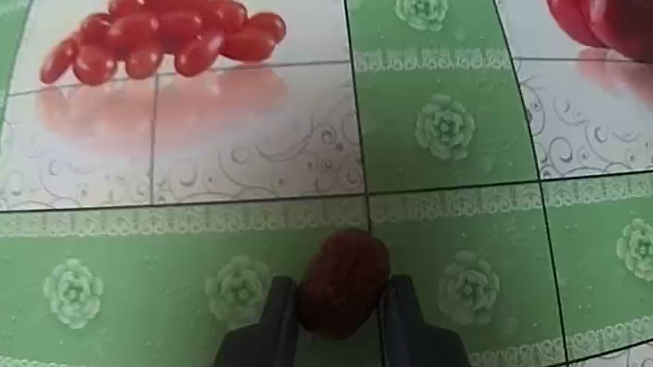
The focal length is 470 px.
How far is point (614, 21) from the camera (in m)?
0.17
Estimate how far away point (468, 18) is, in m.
0.17
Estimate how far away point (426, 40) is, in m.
0.16
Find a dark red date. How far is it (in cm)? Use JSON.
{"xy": [343, 283], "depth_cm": 11.1}
